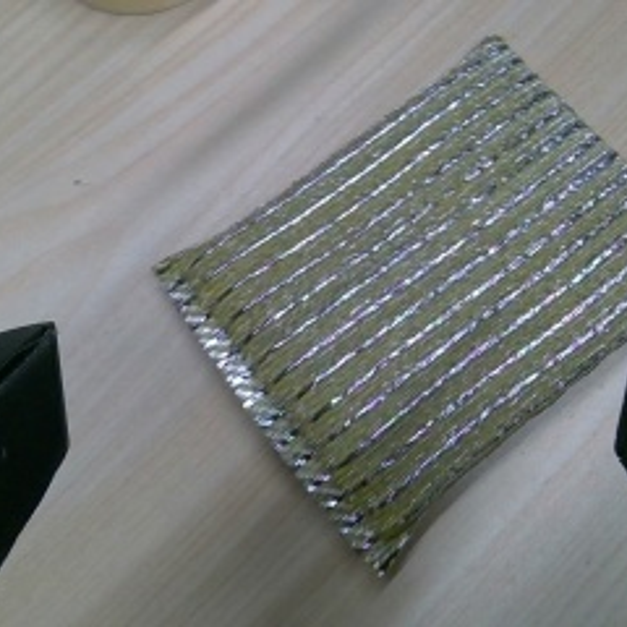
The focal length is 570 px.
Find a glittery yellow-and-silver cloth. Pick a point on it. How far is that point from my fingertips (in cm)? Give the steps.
Where the fingertips would meet: pixel (338, 351), depth ≈ 11.4 cm
Glittery yellow-and-silver cloth: pixel (429, 286), depth ≈ 15.8 cm
Forward = object depth − fingertip depth = 15.8 − 11.4 = 4.4 cm
Right of the fingertips ≈ 2.9 cm
Down from the fingertips ≈ -1.5 cm
Straight-line distance = √(forward² + right² + down²) = √(4.4² + 2.9² + (-1.5)²) = 5.5 cm
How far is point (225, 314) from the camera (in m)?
0.16
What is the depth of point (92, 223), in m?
0.17
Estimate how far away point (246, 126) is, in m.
0.17
